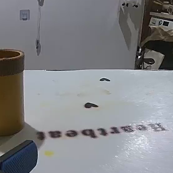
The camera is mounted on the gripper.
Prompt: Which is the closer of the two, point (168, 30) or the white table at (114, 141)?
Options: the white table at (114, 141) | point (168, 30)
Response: the white table at (114, 141)

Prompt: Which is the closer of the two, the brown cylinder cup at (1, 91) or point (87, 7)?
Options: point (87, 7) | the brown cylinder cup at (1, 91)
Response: the brown cylinder cup at (1, 91)

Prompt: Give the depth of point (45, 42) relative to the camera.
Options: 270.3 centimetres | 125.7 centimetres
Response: 125.7 centimetres

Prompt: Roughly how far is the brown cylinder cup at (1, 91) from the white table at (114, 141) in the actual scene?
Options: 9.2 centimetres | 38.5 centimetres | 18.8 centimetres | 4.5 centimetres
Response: 18.8 centimetres

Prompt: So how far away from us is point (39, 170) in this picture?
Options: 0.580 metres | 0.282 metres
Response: 0.282 metres

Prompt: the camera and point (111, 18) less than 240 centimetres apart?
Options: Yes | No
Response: Yes

